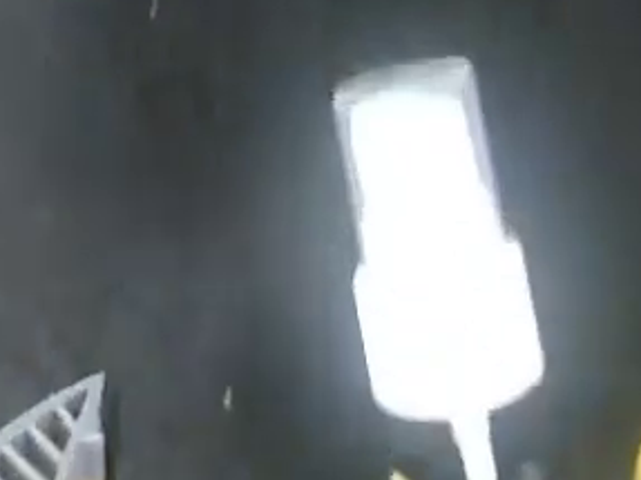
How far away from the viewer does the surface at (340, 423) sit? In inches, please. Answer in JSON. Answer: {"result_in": 6.3}
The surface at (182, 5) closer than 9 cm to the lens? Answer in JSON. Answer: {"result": false}
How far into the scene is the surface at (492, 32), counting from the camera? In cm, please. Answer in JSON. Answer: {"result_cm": 14.8}
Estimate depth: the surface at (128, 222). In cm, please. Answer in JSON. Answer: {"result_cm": 14.8}
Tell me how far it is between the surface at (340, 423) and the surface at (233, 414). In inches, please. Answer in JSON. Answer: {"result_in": 0.7}
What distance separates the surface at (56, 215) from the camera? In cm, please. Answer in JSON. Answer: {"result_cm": 14.7}
